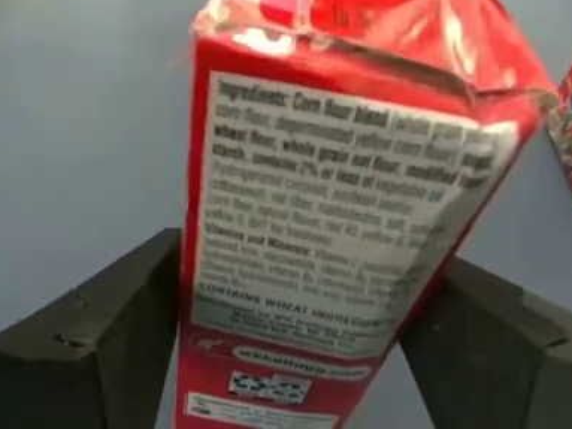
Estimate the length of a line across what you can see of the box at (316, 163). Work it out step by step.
True span ≈ 3.8 cm
Opposite edges: (190, 157), (502, 174)
Span in pixels = √((502 − 190)² + (174 − 157)²) = 312 px
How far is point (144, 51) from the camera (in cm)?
28.1
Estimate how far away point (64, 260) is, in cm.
17.0
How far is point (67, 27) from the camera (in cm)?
29.5
